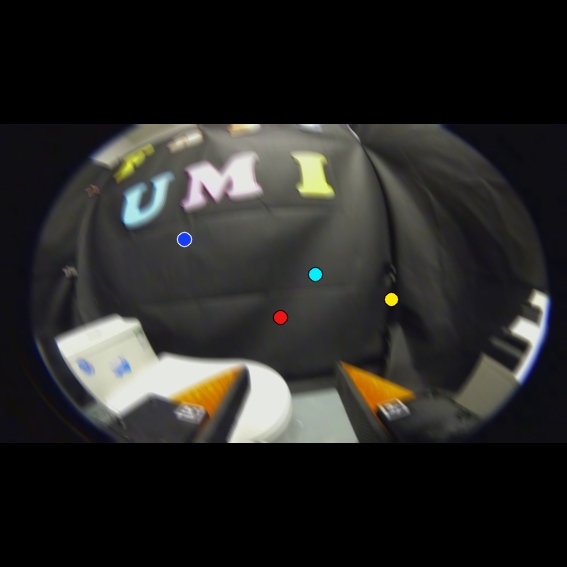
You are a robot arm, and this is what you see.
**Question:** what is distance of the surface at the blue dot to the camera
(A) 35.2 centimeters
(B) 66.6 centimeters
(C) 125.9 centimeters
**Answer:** B

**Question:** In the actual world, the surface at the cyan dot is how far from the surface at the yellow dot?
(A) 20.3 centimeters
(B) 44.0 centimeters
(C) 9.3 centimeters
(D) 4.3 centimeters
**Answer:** B

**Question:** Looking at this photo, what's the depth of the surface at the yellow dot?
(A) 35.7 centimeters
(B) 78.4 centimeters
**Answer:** B

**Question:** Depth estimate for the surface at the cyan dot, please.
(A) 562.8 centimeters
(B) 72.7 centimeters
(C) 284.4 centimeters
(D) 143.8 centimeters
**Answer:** B

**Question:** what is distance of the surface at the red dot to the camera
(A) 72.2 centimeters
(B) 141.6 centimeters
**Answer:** A

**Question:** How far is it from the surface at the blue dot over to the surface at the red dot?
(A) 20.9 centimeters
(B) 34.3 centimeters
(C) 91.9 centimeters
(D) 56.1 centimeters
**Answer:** D

